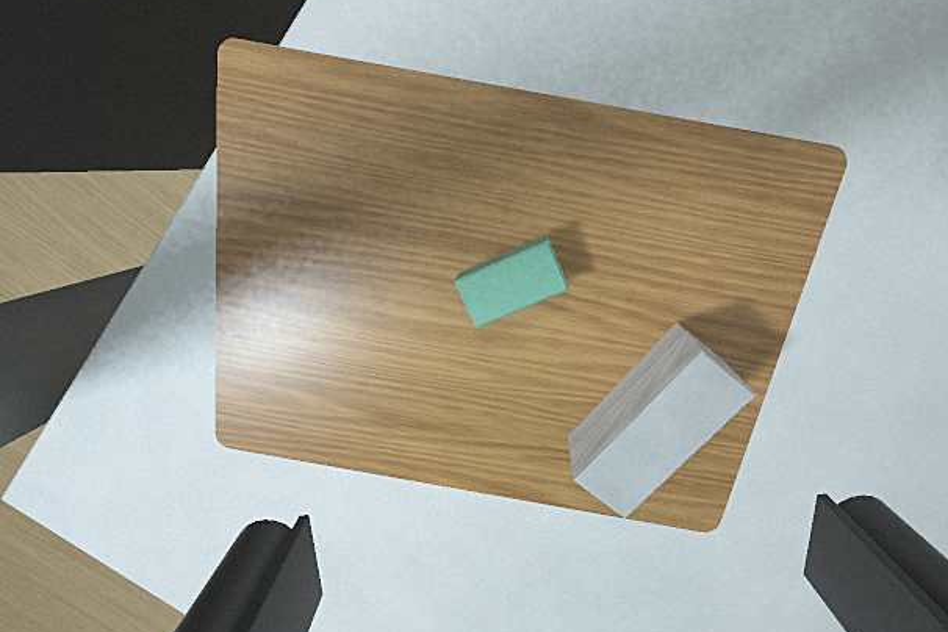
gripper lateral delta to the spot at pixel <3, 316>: Left: 33.8 centimetres
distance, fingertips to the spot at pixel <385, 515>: 28.5 centimetres
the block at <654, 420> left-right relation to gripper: Right
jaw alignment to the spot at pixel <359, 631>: Left: 11.0 centimetres; down: 26.1 centimetres
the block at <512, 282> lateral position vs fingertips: Left: 0.2 centimetres
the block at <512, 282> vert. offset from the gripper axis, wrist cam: Up: 0.3 centimetres
